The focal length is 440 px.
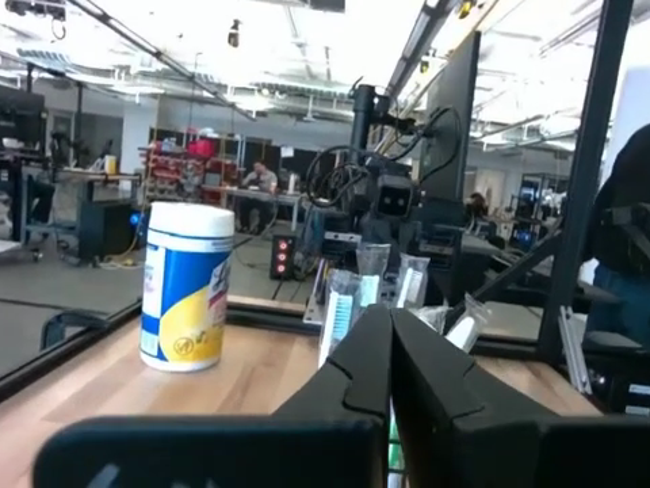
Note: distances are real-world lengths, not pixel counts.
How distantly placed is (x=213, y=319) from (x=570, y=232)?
1.843 feet

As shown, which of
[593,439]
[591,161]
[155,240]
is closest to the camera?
[593,439]

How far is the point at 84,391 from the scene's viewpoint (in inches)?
18.71

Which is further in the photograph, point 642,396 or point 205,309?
point 642,396

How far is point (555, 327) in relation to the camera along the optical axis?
2.330ft

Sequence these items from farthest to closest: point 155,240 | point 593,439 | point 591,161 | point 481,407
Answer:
1. point 591,161
2. point 155,240
3. point 481,407
4. point 593,439

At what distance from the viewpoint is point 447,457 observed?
0.061m

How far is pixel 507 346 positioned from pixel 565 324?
0.330ft

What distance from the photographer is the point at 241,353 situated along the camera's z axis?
0.618 meters

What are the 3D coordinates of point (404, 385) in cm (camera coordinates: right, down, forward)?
(1.5, 2.7, 8.4)

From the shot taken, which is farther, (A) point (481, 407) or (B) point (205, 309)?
(B) point (205, 309)

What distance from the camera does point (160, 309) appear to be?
537mm

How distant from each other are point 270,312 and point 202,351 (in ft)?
0.739

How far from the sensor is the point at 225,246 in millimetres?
557

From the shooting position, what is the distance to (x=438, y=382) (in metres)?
0.067

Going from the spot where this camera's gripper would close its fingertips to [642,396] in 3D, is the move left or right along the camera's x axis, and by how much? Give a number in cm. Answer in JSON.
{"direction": "right", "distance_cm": 54.3}

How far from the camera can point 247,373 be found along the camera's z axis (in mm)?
559

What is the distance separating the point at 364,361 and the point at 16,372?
0.525 metres

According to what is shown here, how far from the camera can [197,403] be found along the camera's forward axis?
0.479 metres

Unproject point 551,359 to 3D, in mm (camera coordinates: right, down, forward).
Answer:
(381, 194, 711)

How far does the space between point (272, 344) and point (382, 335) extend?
599 mm

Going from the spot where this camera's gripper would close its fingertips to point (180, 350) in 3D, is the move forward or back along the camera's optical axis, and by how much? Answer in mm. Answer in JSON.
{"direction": "forward", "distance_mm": 431}

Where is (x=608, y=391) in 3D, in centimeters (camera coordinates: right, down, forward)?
(49.6, 25.7, 73.2)

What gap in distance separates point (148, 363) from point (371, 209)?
337mm

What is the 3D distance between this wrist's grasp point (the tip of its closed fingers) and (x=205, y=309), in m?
0.473

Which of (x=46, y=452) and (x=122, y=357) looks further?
(x=122, y=357)

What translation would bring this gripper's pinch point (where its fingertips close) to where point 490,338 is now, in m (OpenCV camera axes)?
(0.277, 0.145, 0.647)
